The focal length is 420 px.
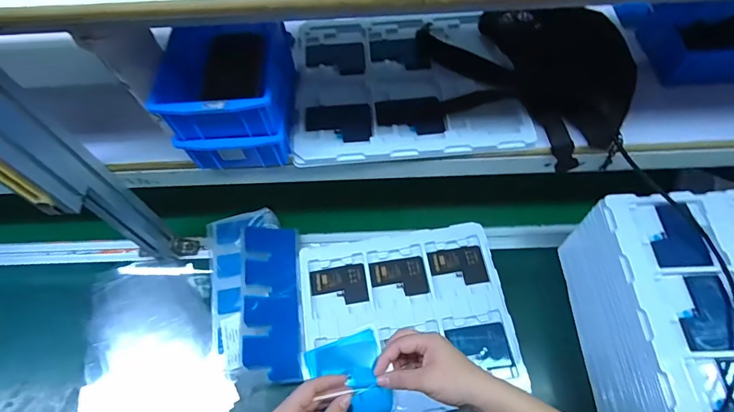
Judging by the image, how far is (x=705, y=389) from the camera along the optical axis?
443 millimetres

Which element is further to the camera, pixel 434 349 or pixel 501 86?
pixel 501 86

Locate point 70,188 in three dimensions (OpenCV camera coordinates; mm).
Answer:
(-353, -21, 502)

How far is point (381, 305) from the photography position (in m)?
0.663

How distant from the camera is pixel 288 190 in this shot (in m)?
0.738

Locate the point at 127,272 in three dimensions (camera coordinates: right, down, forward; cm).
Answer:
(-40.4, 11.3, 71.1)

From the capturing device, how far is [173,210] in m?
0.686

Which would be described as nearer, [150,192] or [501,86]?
[501,86]

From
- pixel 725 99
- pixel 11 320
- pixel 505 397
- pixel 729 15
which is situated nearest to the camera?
pixel 505 397

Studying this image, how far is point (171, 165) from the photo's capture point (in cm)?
58.4

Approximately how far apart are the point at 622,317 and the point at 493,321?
178 millimetres

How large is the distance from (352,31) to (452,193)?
1.070 feet

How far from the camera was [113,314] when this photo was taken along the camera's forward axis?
2.300 ft

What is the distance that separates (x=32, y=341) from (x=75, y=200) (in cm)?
34.2

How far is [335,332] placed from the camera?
0.644 metres

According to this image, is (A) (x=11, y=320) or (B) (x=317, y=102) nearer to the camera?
(B) (x=317, y=102)

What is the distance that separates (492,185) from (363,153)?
0.298 m

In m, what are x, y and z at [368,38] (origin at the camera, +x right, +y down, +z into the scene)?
(0.003, -0.265, 0.657)

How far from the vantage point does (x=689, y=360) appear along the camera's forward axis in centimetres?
46.0

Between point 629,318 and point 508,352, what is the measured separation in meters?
0.178

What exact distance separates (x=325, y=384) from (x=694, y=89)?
2.230 ft

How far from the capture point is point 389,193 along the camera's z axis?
2.531ft

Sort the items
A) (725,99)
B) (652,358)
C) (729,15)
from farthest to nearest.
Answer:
(725,99), (729,15), (652,358)
